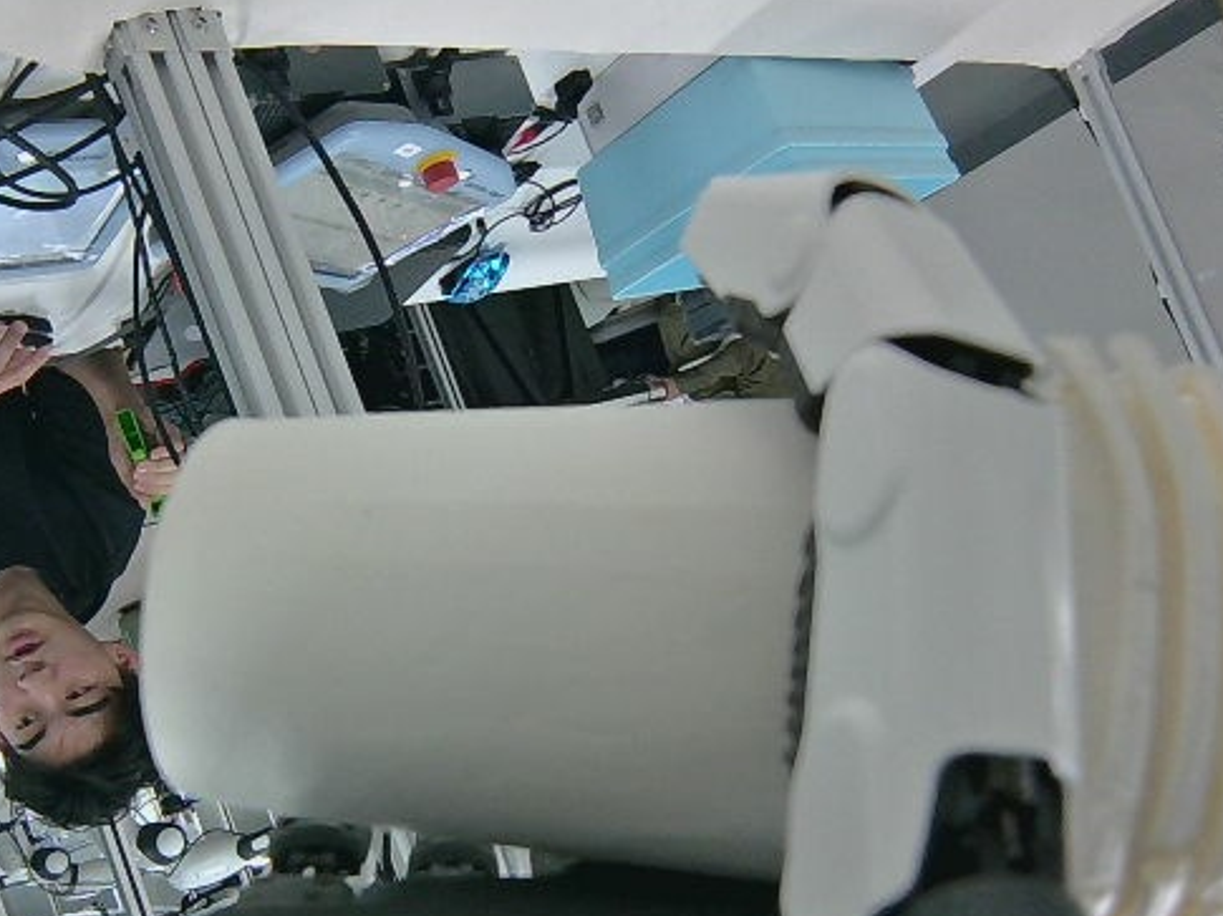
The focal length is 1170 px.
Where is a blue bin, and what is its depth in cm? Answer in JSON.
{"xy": [757, 114], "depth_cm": 97.9}
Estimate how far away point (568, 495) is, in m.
0.113
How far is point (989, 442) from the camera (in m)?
0.086
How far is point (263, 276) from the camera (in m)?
0.630
